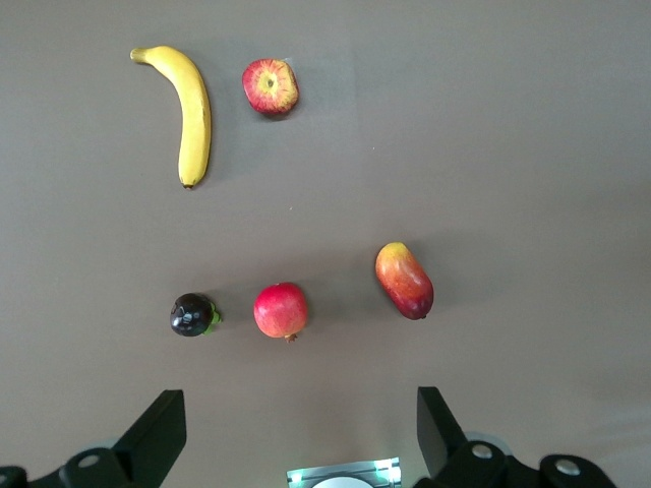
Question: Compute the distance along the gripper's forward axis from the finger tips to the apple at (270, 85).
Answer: 34.9 cm

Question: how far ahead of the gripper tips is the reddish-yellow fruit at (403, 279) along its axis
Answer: 39.3 cm

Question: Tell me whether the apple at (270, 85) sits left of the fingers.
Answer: yes

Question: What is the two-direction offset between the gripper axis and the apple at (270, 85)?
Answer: left: 6.4 cm, up: 23.6 cm

